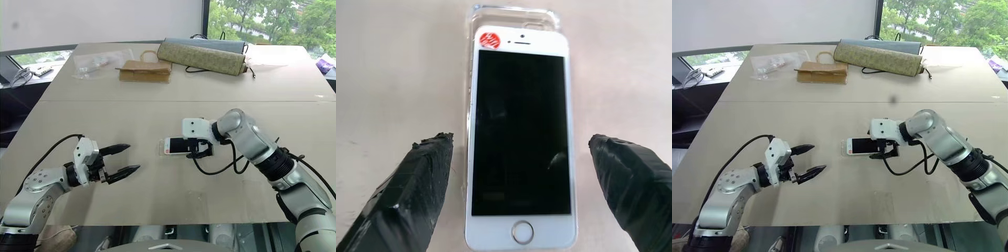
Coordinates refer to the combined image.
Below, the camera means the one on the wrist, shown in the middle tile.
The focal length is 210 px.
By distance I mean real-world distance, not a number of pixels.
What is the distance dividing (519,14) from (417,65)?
0.232 ft

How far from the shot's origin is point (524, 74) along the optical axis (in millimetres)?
112

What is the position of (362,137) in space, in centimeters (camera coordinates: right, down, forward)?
(-7.2, 0.6, 10.6)

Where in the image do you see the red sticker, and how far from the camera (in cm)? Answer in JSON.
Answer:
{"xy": [489, 40], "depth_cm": 11.3}

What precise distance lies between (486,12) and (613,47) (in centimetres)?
8.5

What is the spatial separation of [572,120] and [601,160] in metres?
0.032

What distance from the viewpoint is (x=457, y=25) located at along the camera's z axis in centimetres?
12.5

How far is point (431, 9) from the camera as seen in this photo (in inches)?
4.92

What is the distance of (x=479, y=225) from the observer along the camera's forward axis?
0.093m

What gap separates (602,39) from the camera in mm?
135

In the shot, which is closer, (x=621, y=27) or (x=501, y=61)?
(x=501, y=61)

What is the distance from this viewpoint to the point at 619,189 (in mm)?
73

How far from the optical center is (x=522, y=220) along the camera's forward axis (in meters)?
0.097

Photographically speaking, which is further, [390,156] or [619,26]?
[619,26]

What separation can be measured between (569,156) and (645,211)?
4.6cm

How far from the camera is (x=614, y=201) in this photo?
0.075 m

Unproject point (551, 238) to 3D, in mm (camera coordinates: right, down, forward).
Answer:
(24, 53, 98)
